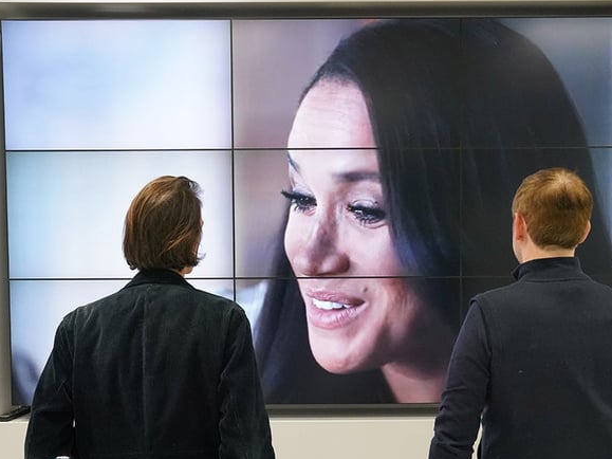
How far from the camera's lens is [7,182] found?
3326mm

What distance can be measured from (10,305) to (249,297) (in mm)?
1254

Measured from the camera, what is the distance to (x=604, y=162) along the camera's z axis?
310 cm

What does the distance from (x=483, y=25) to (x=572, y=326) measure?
2140mm

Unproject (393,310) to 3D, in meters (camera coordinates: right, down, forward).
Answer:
(0.46, 0.42, 3.19)

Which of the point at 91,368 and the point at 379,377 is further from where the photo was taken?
the point at 379,377

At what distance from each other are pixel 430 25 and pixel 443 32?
7cm

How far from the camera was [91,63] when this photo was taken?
3.27 m

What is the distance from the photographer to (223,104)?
10.6ft

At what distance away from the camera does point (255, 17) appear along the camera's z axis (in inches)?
131

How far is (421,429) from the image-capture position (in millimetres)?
3155

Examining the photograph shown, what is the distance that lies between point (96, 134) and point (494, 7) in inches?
85.9

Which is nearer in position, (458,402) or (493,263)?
(458,402)

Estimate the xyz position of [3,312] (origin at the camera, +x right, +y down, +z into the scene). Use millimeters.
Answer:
(-1585, 437, 3414)

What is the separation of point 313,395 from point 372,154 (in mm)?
1279

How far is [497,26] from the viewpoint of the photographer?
3114mm

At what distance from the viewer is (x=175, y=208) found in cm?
153

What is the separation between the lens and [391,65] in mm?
3150

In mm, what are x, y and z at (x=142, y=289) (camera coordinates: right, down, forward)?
(-400, 146, 1562)

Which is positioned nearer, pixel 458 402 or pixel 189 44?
pixel 458 402

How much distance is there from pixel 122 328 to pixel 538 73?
2.49 m
